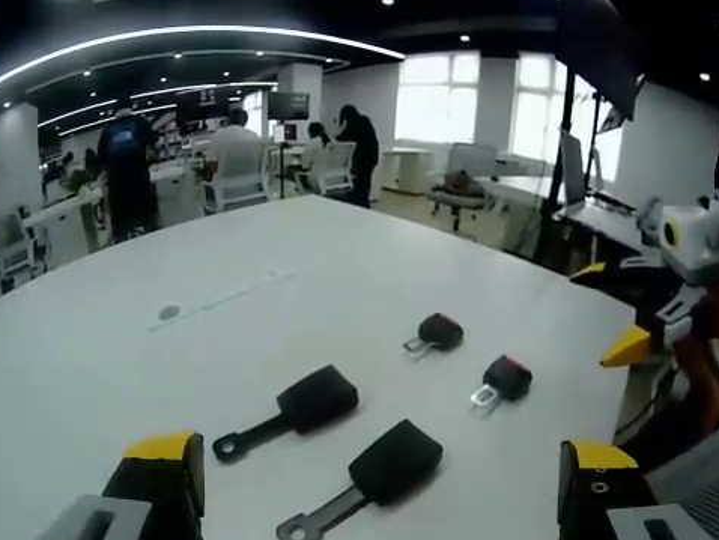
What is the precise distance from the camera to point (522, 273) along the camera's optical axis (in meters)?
0.641

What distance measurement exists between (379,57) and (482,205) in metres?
4.203

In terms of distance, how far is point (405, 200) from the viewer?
4.245 metres

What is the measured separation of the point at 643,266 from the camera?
24.3 cm

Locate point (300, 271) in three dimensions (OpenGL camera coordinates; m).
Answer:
(-0.116, -0.003, -0.616)

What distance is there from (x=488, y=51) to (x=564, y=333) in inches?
191.88

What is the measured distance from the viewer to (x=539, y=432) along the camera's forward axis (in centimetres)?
27.1

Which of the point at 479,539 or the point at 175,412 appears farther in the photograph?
the point at 175,412

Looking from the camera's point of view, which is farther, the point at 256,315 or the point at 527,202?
the point at 527,202

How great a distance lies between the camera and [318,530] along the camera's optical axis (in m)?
0.188

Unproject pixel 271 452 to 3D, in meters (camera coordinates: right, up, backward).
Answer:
(-0.086, -0.171, -0.259)

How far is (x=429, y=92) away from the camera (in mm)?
4570

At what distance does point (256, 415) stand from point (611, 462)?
317mm

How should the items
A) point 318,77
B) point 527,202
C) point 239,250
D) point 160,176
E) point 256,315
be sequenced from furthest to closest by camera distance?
1. point 318,77
2. point 160,176
3. point 527,202
4. point 239,250
5. point 256,315

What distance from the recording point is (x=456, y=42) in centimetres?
381.4

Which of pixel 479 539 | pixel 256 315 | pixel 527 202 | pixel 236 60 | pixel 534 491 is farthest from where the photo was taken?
pixel 236 60

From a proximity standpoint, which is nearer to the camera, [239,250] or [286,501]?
[286,501]

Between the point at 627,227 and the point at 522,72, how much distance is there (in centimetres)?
380.3

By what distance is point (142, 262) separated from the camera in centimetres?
65.8

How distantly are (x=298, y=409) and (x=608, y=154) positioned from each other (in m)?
4.202

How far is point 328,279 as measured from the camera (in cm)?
58.7

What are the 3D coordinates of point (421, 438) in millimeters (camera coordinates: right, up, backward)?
(53, -147, -246)

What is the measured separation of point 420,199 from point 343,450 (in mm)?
4288
